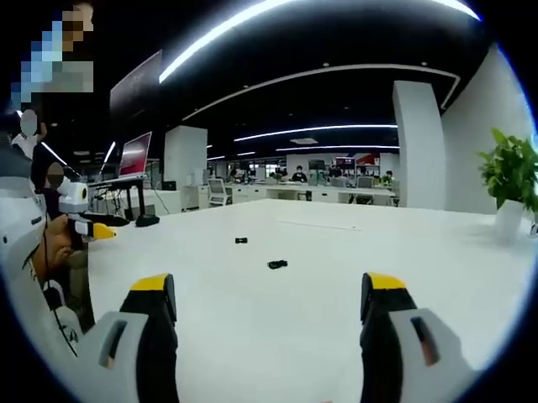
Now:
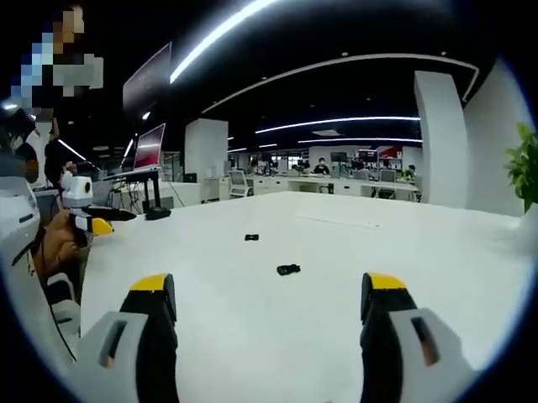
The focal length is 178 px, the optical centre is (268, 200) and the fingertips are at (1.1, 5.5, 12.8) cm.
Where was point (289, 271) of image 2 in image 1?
[280, 269]
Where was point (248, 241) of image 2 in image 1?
[238, 244]
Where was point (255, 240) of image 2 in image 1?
[245, 243]
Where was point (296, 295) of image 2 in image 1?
[288, 295]
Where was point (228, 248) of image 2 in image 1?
[219, 251]
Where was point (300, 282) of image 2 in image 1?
[291, 282]
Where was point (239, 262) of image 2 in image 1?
[231, 264]
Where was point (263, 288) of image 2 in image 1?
[255, 289]
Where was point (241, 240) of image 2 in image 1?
[232, 243]
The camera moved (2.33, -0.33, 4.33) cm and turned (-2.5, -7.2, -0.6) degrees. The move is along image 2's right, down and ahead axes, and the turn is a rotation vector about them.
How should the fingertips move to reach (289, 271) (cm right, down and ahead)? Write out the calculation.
In image 1: (280, 269)
Lens distortion: too large to triangulate
Depth by eye ≈ 24.3 cm
Right of the camera ≈ 3.2 cm
Down from the camera ≈ 10.3 cm
Offset = (right, down, depth) - fingertips = (3.2, 10.3, 24.3) - (1.1, 5.5, 12.8) = (2.1, 4.8, 11.5) cm
Would the fingertips close on that exact spot? no
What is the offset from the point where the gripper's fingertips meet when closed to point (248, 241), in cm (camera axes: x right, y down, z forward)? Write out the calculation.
In image 1: (238, 244)
Lens distortion: small
Without the rotation = (238, 244) rotated by (2.5, 7.2, 0.6) degrees = (260, 235)
Shift in x = 260 - 248 = 12 px
Pixels from centre = 260 - 268 = -8 px
Depth = (focal length · move right - pixels from centre · move ahead) / shift = (178 · 2.33 - (-8) · 4.33) / 12 = (414.74 - (-34.64)) / 12 = 449.38 / 12 = 37.4 cm
Right of the camera ≈ -4.3 cm
Down from the camera ≈ 8.8 cm
Offset = (right, down, depth) - fingertips = (-4.3, 8.8, 37.4) - (1.1, 5.5, 12.8) = (-5.4, 3.3, 24.6) cm
Would the fingertips close on that exact spot? no
